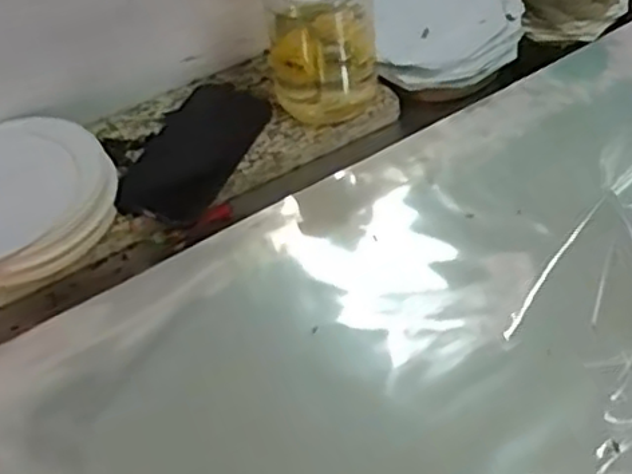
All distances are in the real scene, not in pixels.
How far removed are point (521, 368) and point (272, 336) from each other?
18.4cm

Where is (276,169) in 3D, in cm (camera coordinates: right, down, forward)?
(-3.2, -5.9, 67.7)

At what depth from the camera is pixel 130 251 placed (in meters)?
0.646

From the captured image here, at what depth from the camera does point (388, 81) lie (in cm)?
70.4

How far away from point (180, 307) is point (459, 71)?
31.9 cm

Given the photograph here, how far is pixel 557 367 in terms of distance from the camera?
555mm

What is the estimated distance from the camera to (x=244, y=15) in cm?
71.0

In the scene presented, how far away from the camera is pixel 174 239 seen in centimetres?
64.8

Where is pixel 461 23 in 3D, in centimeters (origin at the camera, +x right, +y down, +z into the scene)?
(13.6, -19.9, 70.9)

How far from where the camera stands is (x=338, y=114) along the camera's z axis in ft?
2.267

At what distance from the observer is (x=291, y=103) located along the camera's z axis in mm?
688

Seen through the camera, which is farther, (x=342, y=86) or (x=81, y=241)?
(x=342, y=86)

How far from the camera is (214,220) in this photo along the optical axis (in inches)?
25.84

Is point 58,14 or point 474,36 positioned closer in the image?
point 58,14

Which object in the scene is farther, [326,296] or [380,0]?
[380,0]

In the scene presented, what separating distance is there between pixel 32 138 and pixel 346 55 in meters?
0.258

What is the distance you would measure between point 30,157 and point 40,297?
11.2 centimetres

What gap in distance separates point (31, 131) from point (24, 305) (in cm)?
13.8

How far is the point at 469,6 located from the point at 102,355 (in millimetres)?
449

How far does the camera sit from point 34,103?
67.9 cm

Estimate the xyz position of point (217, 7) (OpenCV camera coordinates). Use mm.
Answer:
(-86, -205, 699)
